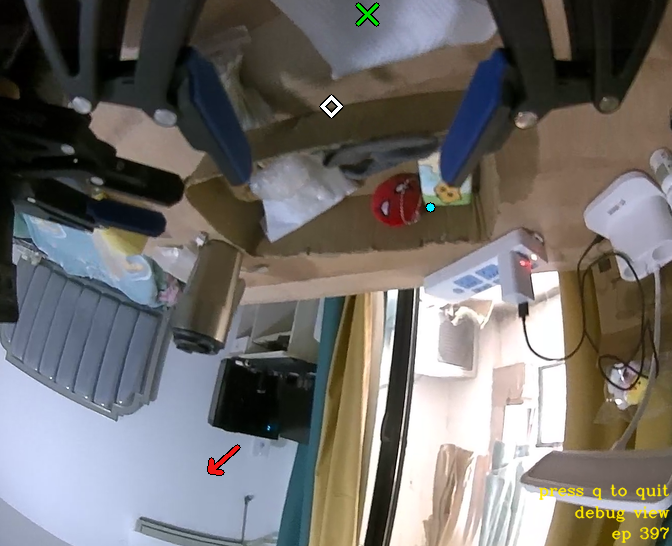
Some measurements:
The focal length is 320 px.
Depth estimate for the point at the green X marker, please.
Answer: 152 millimeters
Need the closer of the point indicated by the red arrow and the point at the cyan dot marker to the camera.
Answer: the point at the cyan dot marker
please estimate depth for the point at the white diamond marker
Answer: 237 millimeters
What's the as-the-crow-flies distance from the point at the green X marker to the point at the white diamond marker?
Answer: 93 millimeters
